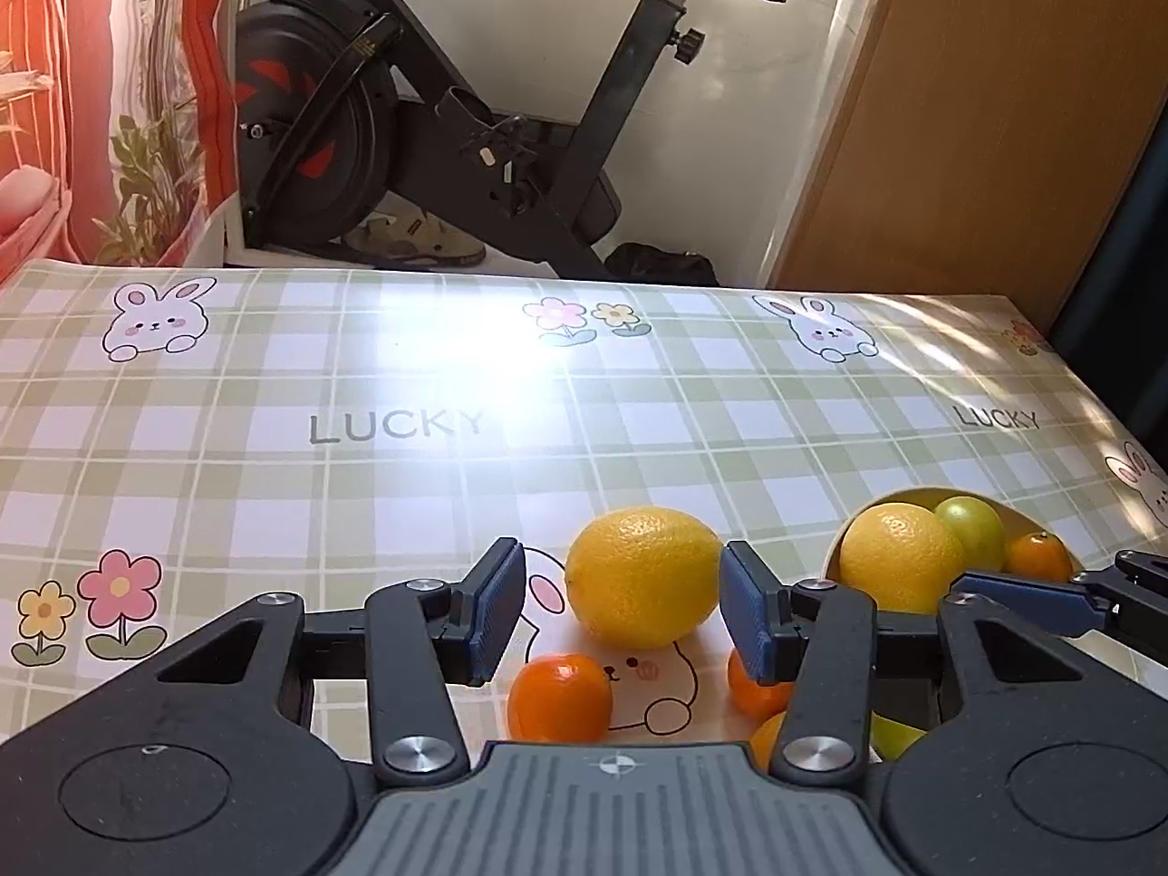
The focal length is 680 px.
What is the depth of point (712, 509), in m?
0.324
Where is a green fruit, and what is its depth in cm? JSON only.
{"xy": [967, 516], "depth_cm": 28.8}
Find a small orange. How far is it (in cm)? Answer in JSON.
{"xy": [559, 700], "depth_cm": 20.3}
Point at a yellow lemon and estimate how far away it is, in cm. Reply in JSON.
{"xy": [640, 565], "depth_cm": 23.0}
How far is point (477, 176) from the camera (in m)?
1.030
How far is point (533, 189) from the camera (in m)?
1.011
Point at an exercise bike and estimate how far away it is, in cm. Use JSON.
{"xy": [327, 131], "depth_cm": 99.5}
